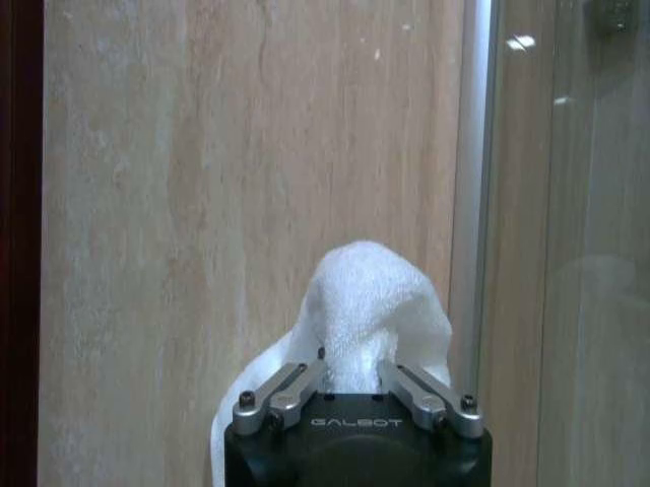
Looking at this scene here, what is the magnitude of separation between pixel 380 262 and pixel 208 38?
0.705 ft

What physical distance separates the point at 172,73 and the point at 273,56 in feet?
0.317

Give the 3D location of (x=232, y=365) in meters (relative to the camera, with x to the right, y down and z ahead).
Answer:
(-0.091, 0.084, 0.309)

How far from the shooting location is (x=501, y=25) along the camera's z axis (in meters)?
0.526

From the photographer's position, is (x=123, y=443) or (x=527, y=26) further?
(x=527, y=26)

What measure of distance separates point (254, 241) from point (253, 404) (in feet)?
0.654

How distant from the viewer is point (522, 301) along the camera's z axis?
0.496m

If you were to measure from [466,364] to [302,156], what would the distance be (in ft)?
1.245

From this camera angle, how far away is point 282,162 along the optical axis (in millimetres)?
331

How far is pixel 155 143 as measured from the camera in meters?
0.260

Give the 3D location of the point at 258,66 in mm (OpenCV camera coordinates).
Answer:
(-66, -127, 310)

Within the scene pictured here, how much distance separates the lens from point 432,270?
0.507 m

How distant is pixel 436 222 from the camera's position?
1.668ft

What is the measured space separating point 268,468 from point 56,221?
8.28 inches

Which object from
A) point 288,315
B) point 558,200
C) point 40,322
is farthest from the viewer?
point 558,200

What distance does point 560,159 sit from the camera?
0.465m

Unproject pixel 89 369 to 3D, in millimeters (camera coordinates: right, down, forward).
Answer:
(-175, 68, 241)

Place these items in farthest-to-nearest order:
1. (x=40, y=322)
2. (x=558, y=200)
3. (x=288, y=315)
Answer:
1. (x=558, y=200)
2. (x=288, y=315)
3. (x=40, y=322)

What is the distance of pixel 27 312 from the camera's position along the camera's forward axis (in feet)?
0.662

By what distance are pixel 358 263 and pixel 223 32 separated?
21.1cm

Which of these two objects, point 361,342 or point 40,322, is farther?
point 40,322

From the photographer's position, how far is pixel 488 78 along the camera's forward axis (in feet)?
1.724

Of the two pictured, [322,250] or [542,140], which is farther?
[542,140]
